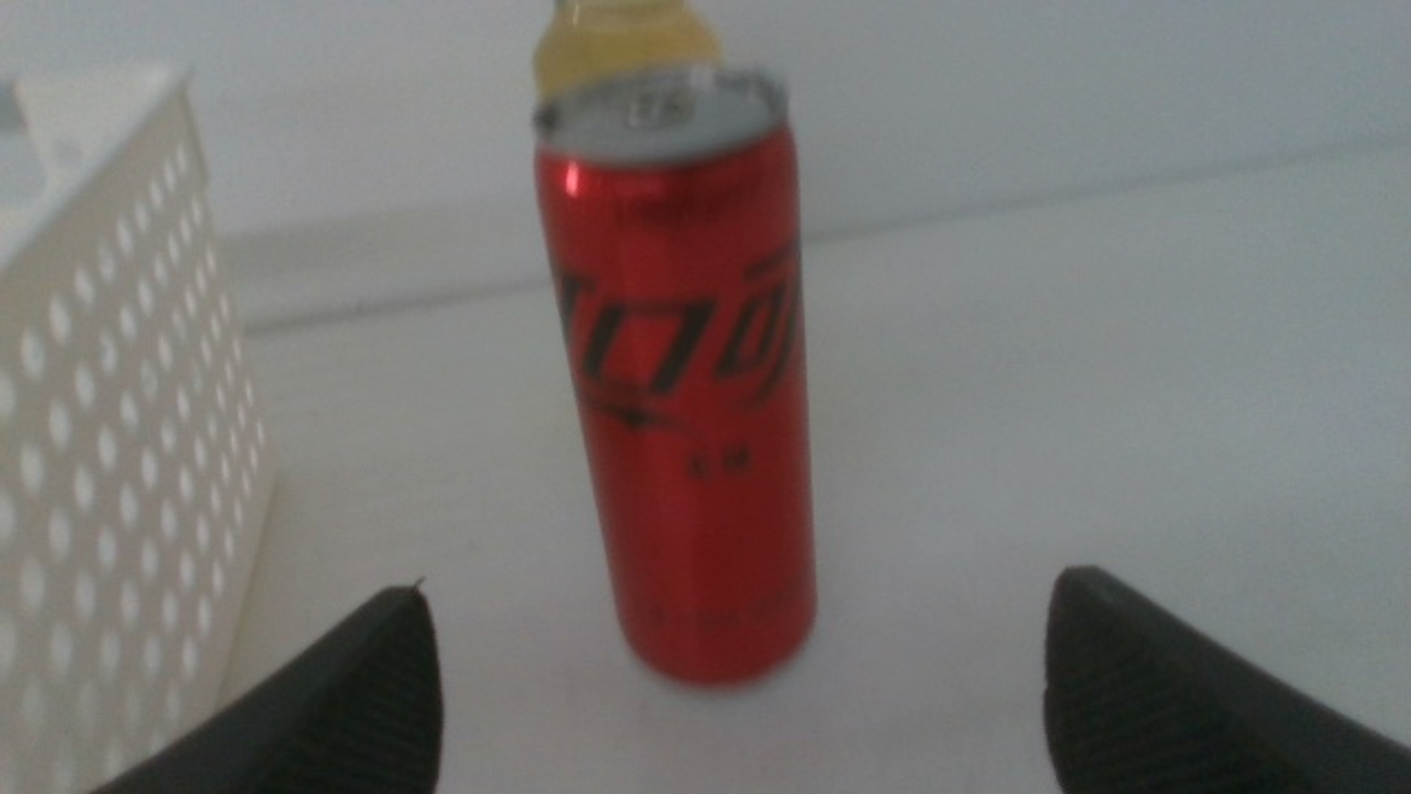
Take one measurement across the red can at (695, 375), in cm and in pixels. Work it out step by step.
Physical size ~ 5.2 cm
Edge pixels: (575, 389), (803, 363)
Size in the image = sqrt((803 - 575)**2 + (389 - 363)**2) = 229 px
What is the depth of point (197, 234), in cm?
29.0
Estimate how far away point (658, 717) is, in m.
0.262
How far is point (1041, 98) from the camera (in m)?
0.492
